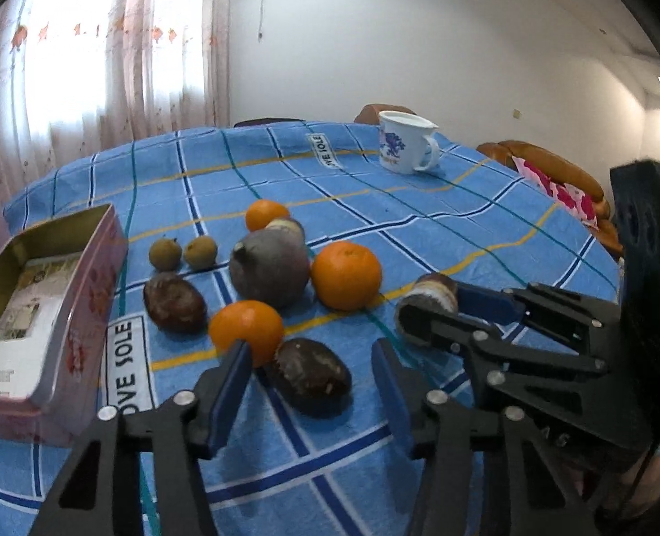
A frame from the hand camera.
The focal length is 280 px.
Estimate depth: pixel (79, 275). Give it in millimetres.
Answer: Roughly 113 millimetres from the viewpoint.
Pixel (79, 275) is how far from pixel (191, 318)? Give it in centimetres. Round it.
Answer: 8 centimetres
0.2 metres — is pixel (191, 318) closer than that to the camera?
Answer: Yes
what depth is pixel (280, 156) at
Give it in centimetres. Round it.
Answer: 41 centimetres from the camera.
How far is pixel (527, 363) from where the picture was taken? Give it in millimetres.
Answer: Around 80 millimetres.
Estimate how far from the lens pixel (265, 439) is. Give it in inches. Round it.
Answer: The camera is 4 inches from pixel (265, 439).
